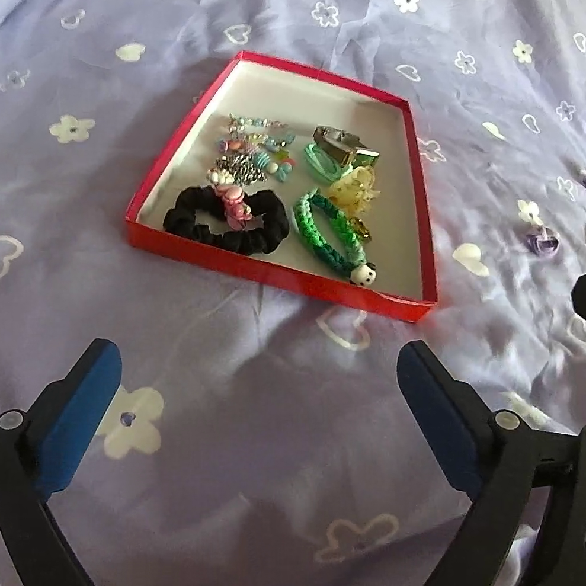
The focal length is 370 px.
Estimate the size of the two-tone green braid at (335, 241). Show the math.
Physical size ≈ 6.9 cm
Edge pixels: (299, 198), (357, 267)
Size in pixels = √((357 − 299)² + (267 − 198)²) = 90 px
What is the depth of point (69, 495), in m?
0.127
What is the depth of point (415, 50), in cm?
47.3
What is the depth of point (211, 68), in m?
0.397
